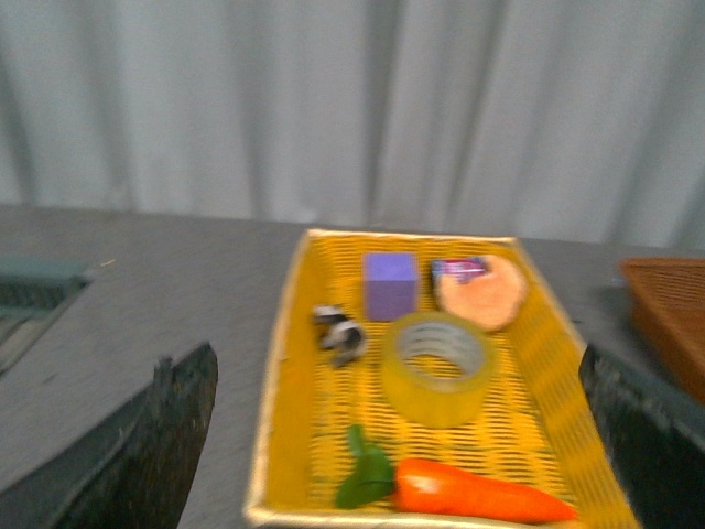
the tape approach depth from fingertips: 20 centimeters.
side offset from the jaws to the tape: Right 6 centimeters.
